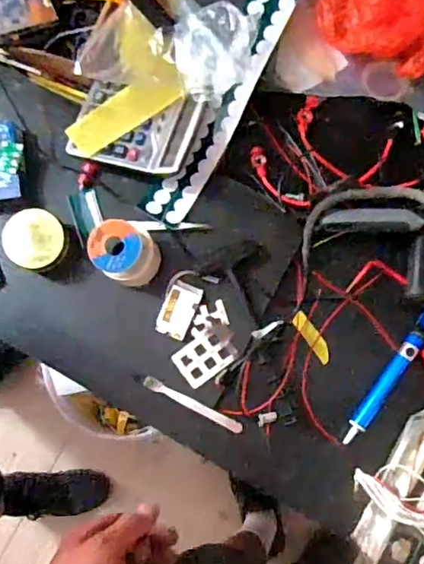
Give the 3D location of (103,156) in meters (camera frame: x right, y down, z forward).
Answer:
(-0.117, -0.135, 0.634)

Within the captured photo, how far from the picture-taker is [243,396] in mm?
589

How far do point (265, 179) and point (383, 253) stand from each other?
15.8 centimetres

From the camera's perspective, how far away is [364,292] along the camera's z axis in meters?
0.617

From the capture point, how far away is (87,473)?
132.6 centimetres

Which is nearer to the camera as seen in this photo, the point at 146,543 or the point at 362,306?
the point at 146,543

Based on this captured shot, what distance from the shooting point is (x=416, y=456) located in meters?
0.512

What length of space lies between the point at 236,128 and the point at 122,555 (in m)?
0.460

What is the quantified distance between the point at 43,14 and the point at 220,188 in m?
0.287

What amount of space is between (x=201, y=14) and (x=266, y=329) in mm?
328

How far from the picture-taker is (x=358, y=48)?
599 mm

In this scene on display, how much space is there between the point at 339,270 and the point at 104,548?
37.2 centimetres

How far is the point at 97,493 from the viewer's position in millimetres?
1327

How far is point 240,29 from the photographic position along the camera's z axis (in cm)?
58.5

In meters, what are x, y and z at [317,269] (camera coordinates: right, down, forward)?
(0.119, -0.013, 0.620)

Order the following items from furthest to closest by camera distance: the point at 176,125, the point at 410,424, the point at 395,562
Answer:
1. the point at 176,125
2. the point at 410,424
3. the point at 395,562

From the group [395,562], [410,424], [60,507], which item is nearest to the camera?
[395,562]

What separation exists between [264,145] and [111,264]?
225 mm

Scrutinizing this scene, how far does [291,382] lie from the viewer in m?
0.599

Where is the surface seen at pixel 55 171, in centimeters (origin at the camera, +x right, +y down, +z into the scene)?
(-17.4, -12.2, 65.2)

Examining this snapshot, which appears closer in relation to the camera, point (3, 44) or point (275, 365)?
point (275, 365)

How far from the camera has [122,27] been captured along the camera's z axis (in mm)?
618

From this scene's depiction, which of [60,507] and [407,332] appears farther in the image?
[60,507]
